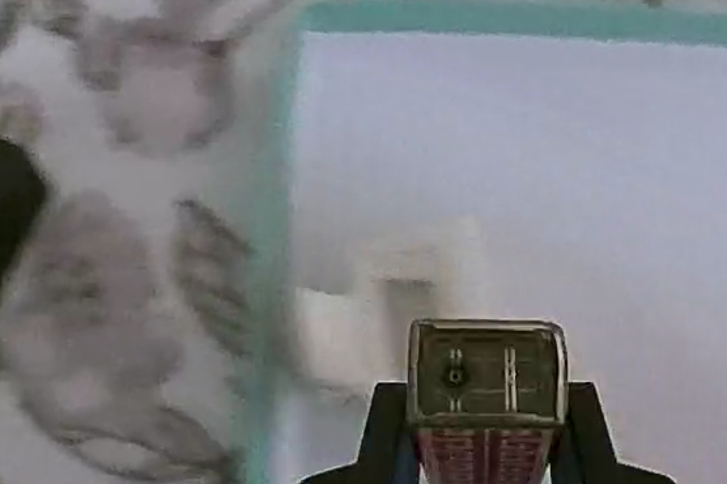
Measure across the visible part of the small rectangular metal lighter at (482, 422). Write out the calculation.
True span ≈ 1.9 cm
Opposite edges: (409, 422), (564, 422)
Span in the image = 564 − 409 = 155 px
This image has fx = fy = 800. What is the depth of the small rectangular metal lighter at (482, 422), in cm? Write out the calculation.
Depth = focal length × true span / span in the image = 800 × 1.9 / 155 = 9.8 cm
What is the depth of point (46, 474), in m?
0.191
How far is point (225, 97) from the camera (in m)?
0.244
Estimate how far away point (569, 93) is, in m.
0.249
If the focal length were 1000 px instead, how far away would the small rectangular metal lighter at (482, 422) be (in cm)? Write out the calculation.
Depth = focal length × true span / span in the image = 1000 × 1.9 / 155 = 12.3 cm
